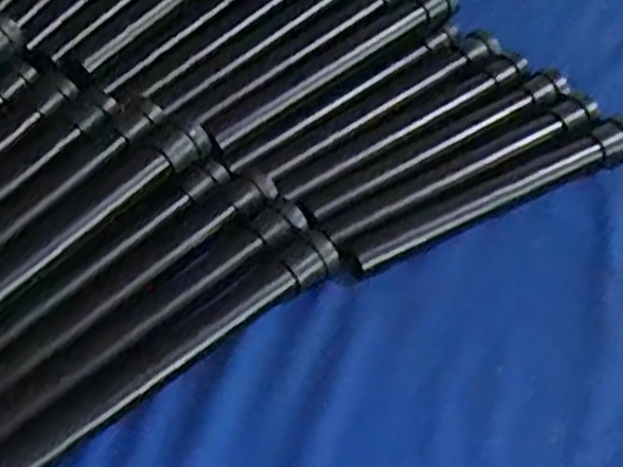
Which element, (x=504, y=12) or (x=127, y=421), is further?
(x=504, y=12)

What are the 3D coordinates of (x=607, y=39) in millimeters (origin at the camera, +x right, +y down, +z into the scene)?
(266, -174, 712)

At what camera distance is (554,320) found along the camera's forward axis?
0.522 m

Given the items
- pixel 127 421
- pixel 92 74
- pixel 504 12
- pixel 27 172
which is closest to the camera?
pixel 127 421

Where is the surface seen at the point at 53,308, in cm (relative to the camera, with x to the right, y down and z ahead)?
(-16.1, 4.7, 50.0)

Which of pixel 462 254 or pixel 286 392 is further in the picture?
pixel 462 254

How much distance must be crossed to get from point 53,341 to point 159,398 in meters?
0.075

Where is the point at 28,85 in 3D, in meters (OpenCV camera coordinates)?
(-0.207, -0.108, 0.589)

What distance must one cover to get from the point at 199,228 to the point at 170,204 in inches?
1.05

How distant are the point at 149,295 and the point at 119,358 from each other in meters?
0.047

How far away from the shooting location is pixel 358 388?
490mm

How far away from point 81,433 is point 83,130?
0.215 meters

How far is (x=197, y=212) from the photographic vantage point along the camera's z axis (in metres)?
0.552

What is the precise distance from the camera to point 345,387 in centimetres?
49.0

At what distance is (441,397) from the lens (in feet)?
1.602

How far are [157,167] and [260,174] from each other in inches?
2.91

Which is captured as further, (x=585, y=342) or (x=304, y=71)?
(x=304, y=71)

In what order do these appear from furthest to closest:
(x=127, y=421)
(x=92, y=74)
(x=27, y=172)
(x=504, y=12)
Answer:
(x=504, y=12)
(x=92, y=74)
(x=27, y=172)
(x=127, y=421)

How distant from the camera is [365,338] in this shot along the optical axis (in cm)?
51.1

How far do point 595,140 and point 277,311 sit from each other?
0.909 feet

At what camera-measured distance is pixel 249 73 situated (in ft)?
2.025

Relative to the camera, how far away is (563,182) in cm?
58.9

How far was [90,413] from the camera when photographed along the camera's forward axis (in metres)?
0.464
